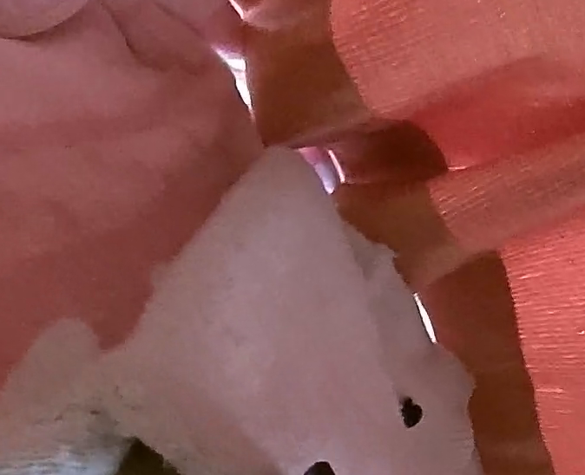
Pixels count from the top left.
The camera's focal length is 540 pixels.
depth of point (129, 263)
~15.8 centimeters
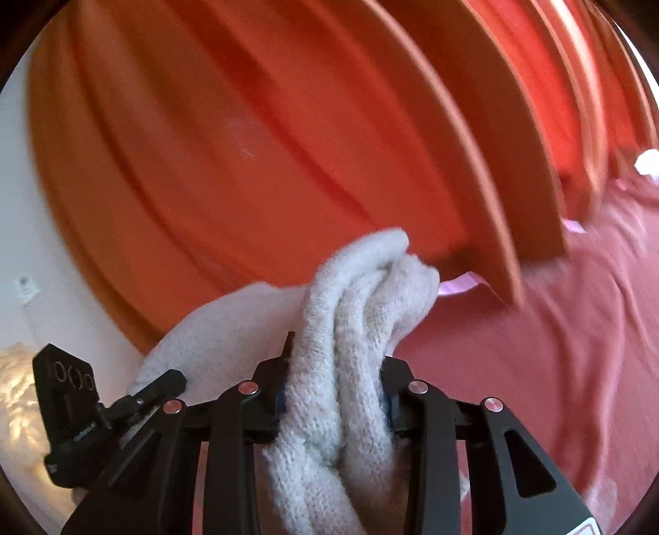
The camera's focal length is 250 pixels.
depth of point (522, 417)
~17.5 centimeters
